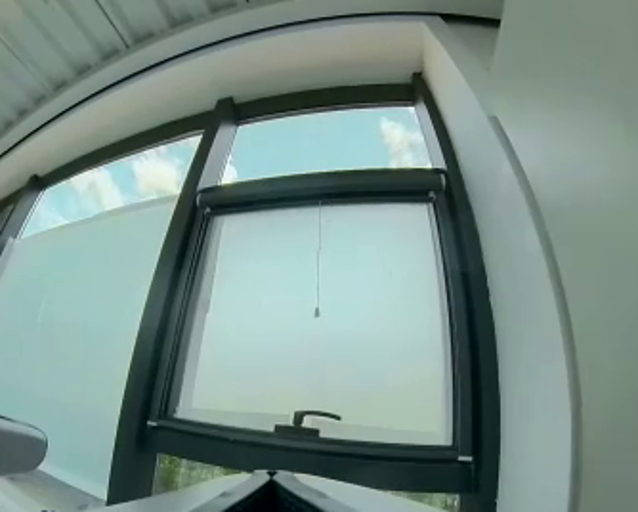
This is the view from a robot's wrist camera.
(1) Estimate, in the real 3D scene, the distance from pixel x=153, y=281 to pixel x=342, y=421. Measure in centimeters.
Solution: 71.7
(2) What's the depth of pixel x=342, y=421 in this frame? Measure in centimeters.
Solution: 66.1
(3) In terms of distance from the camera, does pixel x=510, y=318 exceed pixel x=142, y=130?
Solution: no
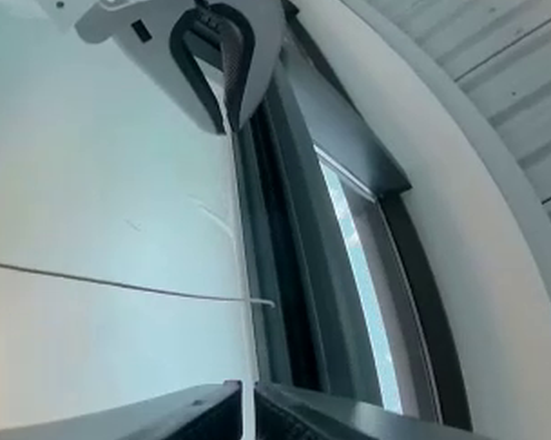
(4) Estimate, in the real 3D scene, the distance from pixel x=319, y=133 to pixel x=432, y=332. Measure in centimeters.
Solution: 64.8
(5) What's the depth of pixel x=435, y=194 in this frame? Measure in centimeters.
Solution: 87.8
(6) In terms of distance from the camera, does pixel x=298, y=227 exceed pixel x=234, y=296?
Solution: no
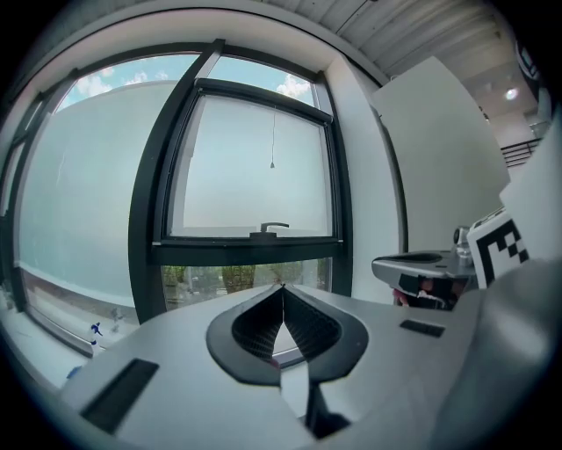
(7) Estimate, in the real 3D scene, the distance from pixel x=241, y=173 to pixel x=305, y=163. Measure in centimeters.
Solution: 38.0
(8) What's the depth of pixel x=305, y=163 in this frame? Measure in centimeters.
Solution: 73.3
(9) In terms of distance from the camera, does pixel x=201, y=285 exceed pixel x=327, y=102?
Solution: no
